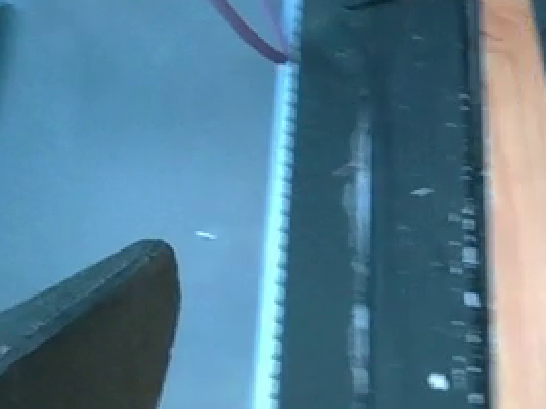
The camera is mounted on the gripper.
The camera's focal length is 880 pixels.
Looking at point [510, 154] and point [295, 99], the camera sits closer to point [510, 154].
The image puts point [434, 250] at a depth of 45.3 cm.
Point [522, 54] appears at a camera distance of 46.9 cm.
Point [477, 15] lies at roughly 50.1 cm from the camera.
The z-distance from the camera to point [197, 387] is 51.0 cm.
